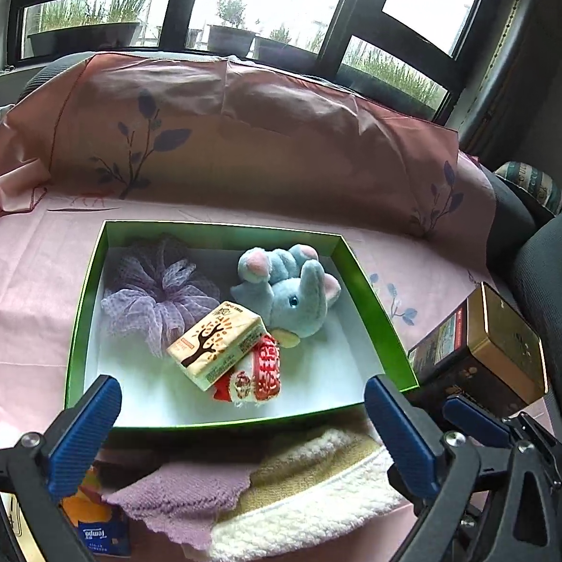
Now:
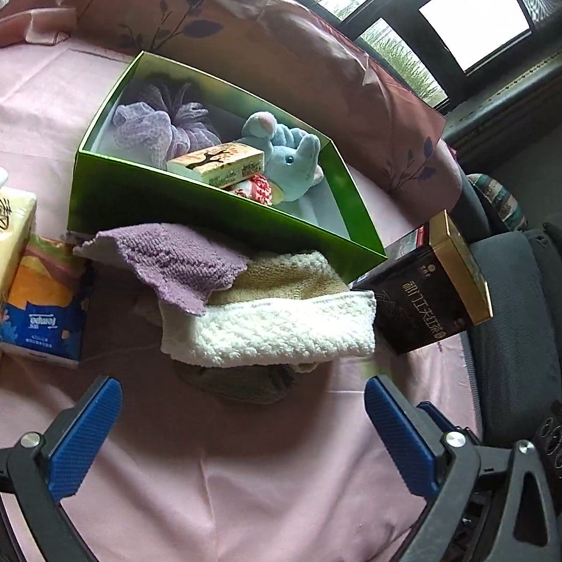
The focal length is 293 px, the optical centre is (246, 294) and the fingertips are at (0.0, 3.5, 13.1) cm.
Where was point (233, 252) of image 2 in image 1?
[236, 467]
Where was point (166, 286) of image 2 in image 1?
[173, 530]
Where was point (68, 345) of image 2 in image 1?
[119, 547]
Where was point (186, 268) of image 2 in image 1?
[188, 509]
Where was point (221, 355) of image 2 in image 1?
[235, 559]
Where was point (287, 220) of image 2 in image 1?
[290, 419]
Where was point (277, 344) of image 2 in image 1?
[285, 543]
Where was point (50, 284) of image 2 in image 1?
[91, 506]
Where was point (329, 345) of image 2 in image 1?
[342, 527]
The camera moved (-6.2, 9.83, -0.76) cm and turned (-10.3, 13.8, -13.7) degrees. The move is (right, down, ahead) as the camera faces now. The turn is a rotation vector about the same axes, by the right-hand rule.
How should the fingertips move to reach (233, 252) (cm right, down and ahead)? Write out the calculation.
Match in image 1: (236, 467)
Lens distortion: too large to triangulate
Depth: about 18.0 cm
Right of the camera = (x - centre x) * depth / focal length = (233 - 246) * 18.0 / 293 = -0.8 cm
Down from the camera = (y - centre y) * depth / focal length = (252 - 294) * 18.0 / 293 = -2.6 cm
Offset = (right, down, depth) - fingertips = (-0.8, -2.6, 18.0) - (0.0, 3.5, 13.1) = (-0.8, -6.1, 4.9) cm
Between the fingers? no
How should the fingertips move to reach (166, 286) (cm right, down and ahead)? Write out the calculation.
Match in image 1: (173, 530)
Lens distortion: too large to triangulate
Depth: about 13.3 cm
Right of the camera: about -3.8 cm
Down from the camera: about -0.4 cm
Offset = (right, down, depth) - fingertips = (-3.8, -0.4, 13.3) - (0.0, 3.5, 13.1) = (-3.8, -3.9, 0.2) cm
Between the fingers? no
